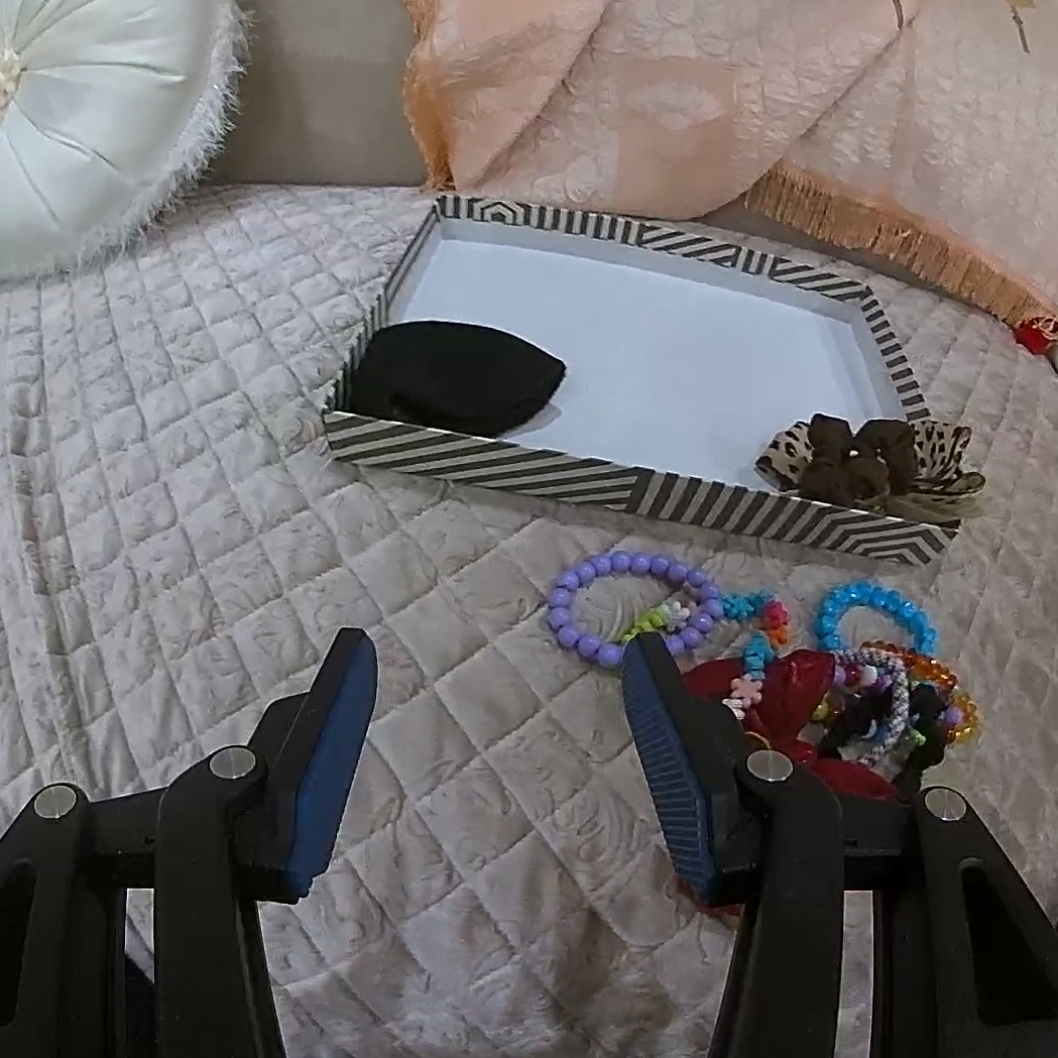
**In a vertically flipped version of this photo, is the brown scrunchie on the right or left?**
right

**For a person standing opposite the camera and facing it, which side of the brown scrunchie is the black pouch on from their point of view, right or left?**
right

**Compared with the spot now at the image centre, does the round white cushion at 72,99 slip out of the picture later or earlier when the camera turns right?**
earlier

